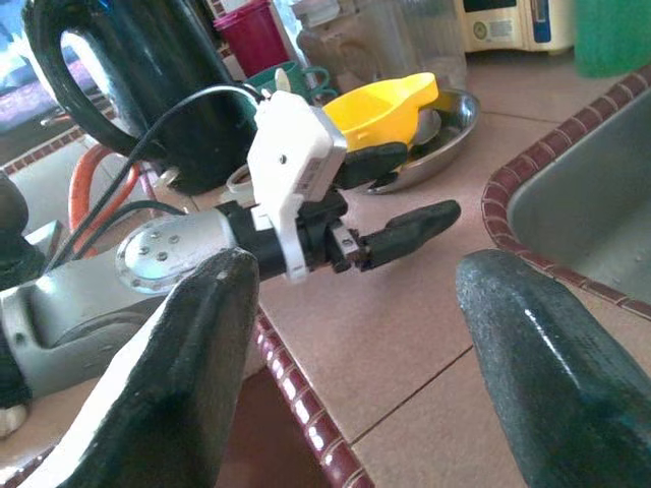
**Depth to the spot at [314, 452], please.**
201 millimeters.

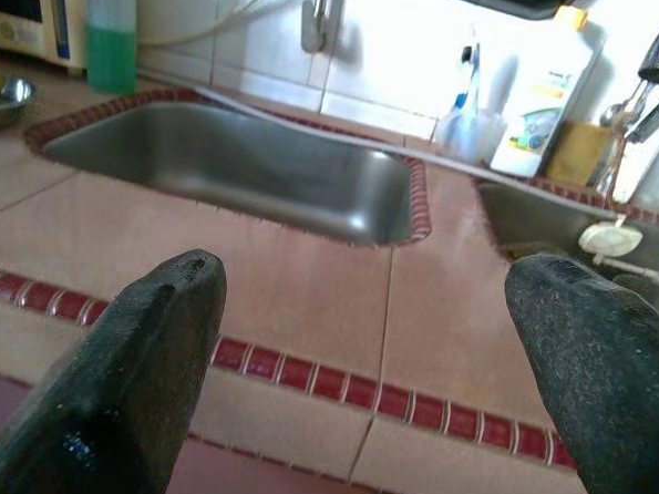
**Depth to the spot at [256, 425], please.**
261 millimeters.

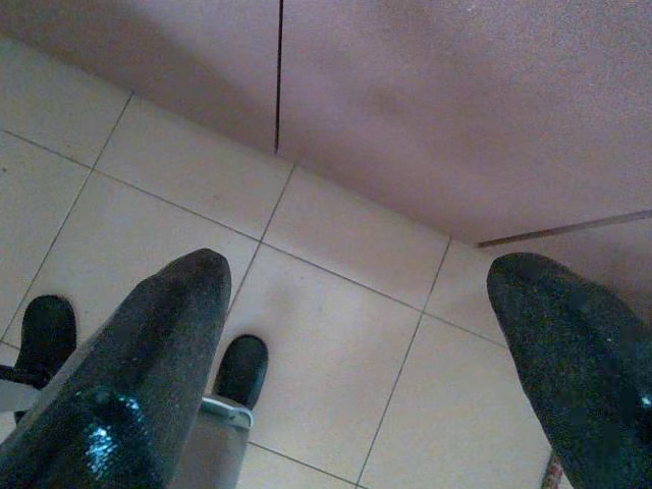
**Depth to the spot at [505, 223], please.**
516 millimeters.

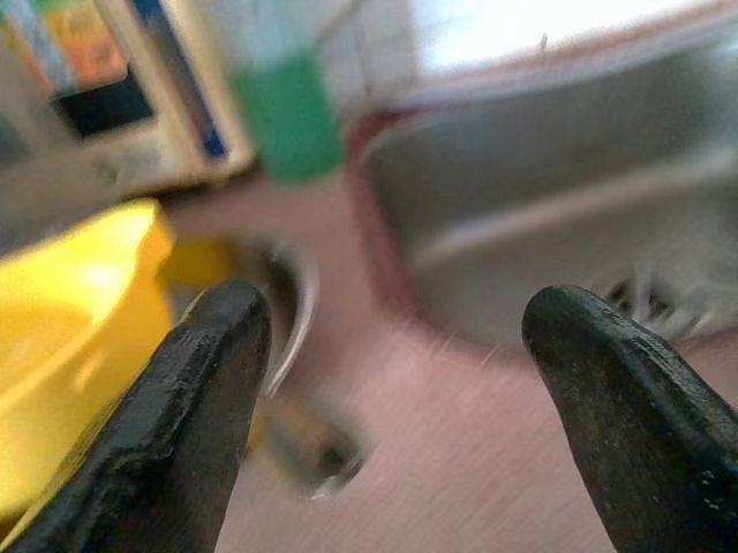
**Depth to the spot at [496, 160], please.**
447 millimeters.

